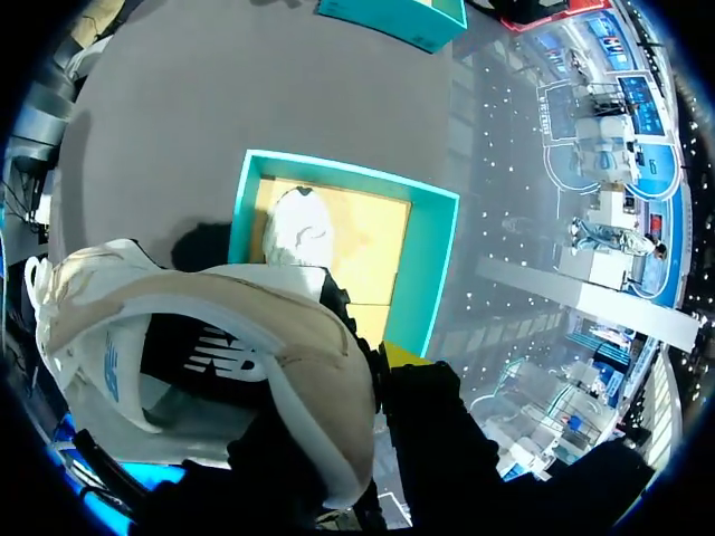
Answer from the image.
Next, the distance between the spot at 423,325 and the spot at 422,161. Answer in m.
0.325 m
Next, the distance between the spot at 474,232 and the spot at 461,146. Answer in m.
0.211 m
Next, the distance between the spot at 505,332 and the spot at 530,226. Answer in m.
0.362 m
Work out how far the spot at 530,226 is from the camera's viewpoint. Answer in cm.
62.3 cm
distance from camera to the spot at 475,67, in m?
0.462 m
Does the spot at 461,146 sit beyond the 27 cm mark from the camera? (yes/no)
Yes
